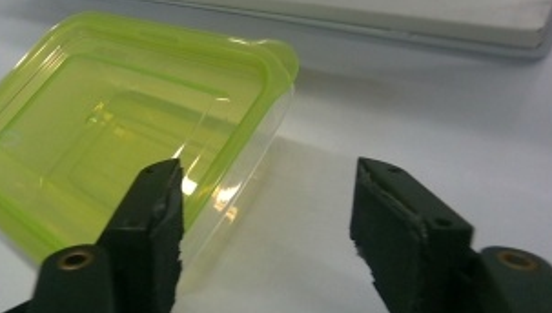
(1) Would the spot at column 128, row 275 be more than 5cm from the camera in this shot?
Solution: Yep.
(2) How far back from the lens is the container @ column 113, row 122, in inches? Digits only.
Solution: 8
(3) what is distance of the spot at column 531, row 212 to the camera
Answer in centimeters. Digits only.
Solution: 15
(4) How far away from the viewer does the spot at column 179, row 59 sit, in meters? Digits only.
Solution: 0.20
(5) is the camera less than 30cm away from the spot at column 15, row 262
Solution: Yep.
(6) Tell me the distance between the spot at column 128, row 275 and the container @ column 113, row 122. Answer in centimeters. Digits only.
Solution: 15
